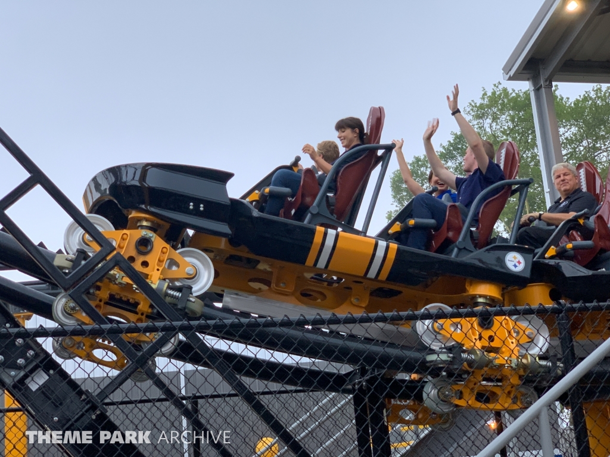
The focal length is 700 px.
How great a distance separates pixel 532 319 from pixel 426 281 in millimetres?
755

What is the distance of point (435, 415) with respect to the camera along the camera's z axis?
445cm

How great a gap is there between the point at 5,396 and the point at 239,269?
2.28m

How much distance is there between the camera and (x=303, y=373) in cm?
428

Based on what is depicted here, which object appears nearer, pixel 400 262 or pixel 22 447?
pixel 400 262

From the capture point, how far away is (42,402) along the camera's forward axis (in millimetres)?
3131

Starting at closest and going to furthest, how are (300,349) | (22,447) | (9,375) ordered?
1. (9,375)
2. (300,349)
3. (22,447)

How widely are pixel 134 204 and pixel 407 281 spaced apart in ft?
5.30

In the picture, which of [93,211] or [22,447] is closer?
[93,211]

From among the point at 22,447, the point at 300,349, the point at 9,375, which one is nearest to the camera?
the point at 9,375

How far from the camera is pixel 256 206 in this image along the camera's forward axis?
164 inches

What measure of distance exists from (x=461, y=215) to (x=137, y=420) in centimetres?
370

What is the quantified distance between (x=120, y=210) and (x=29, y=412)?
3.96ft

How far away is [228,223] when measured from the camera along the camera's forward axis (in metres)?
3.64

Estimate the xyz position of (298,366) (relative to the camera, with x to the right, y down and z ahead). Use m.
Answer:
(-0.04, 0.78, 3.97)

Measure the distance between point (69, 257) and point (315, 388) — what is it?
1.71 meters

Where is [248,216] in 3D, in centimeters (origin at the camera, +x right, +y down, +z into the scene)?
(-29, -6, 368)

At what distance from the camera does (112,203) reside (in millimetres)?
3834

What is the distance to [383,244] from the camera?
12.9 ft

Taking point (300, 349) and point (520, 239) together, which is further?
point (520, 239)

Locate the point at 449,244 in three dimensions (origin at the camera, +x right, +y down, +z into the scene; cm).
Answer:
(89, 10, 432)

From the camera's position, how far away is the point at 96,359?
3846 millimetres

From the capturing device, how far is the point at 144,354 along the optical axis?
308cm
